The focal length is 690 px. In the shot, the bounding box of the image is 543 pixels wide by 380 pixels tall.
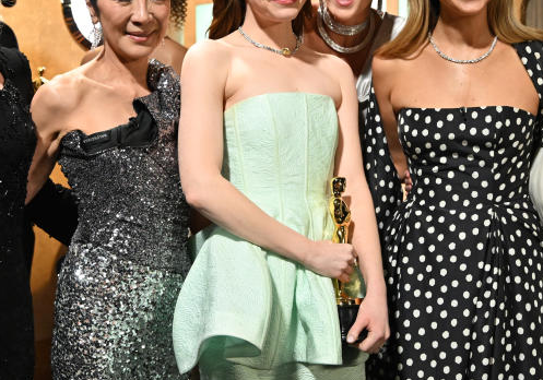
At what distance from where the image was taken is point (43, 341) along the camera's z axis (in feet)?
14.1

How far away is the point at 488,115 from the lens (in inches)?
77.6

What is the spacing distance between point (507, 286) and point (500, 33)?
766 mm

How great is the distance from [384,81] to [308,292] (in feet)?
2.63

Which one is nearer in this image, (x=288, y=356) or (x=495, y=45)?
(x=288, y=356)

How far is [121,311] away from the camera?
182 centimetres

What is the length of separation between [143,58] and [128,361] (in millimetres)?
851

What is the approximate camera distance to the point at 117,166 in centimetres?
184

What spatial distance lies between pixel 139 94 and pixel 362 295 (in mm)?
842

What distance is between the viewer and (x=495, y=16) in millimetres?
2115

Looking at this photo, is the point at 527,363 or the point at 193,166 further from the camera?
the point at 527,363

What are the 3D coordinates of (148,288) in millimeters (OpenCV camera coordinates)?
(-330, 263, 1843)

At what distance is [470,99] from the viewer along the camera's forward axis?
2031 millimetres

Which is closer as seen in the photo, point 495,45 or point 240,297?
point 240,297

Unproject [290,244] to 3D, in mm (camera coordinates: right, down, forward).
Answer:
(44, 128, 1639)

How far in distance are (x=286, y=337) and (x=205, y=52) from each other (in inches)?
28.4

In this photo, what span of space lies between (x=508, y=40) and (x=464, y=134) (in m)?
0.37

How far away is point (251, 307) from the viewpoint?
158 cm

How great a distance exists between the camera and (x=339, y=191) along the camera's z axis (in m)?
1.71

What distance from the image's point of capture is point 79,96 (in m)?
1.89

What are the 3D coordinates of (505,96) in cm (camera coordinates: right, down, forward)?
(68, -27, 202)
